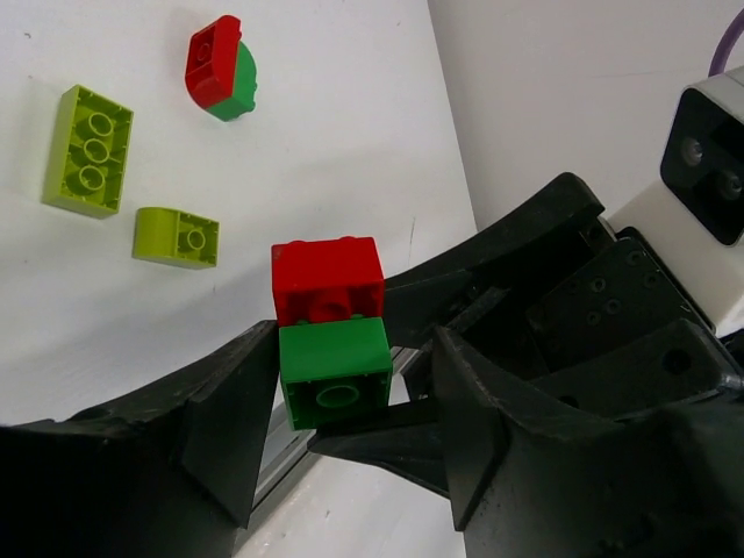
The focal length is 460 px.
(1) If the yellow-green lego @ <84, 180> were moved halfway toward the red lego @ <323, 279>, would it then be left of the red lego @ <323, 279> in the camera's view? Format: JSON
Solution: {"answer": "yes"}
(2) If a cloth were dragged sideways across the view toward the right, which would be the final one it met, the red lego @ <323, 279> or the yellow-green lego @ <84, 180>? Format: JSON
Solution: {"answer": "the red lego"}
